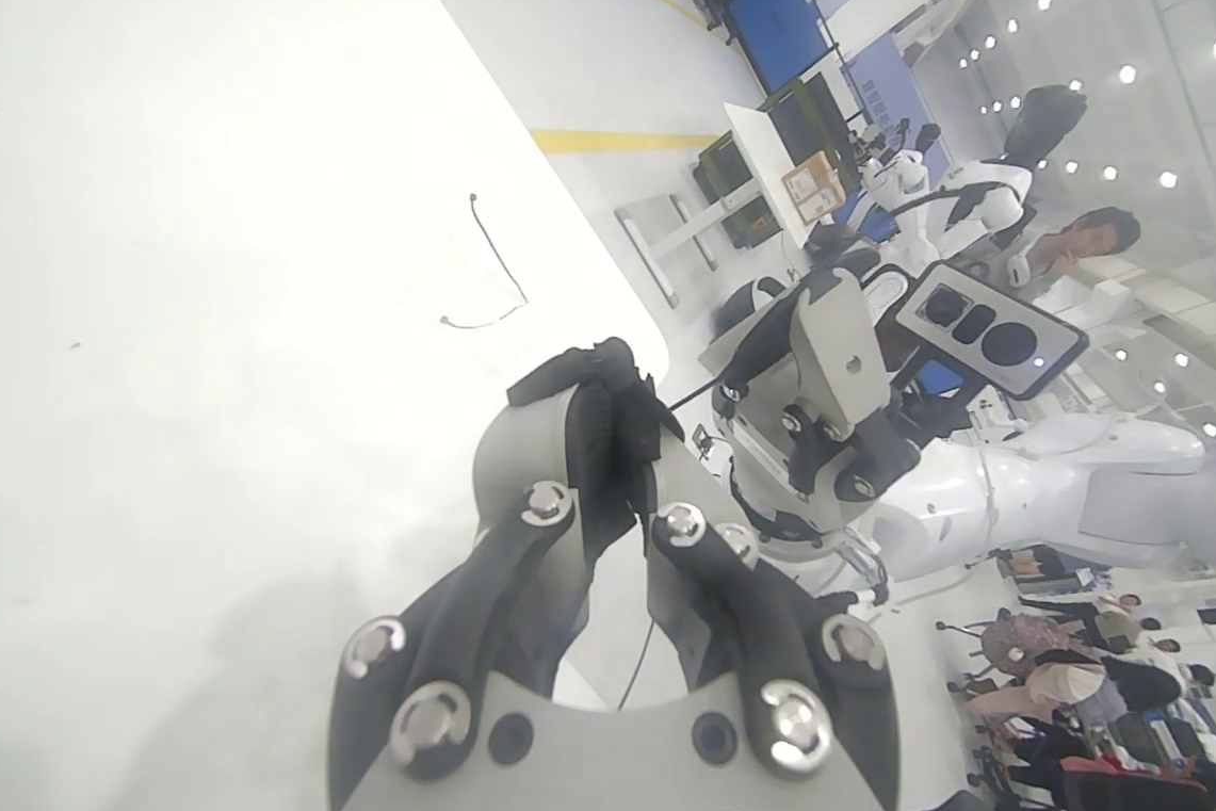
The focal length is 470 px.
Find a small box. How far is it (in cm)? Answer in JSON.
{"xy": [814, 187], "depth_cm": 197.6}
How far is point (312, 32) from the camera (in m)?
0.357
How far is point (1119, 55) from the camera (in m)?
4.644
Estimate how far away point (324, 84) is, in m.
0.348
